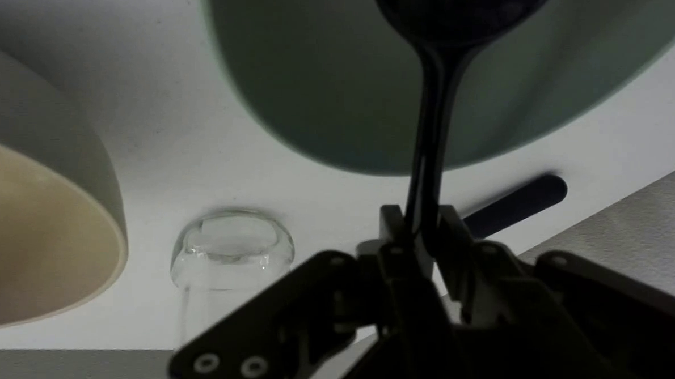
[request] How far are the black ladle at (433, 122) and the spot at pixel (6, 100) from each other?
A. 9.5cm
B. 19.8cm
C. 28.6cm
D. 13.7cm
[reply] D
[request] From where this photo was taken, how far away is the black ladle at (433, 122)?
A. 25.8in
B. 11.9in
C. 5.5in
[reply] C
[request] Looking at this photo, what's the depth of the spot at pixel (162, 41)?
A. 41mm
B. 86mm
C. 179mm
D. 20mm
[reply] C
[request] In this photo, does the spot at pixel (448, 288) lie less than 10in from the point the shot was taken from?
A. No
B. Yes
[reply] B
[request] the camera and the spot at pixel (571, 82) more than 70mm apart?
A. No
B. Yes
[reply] B
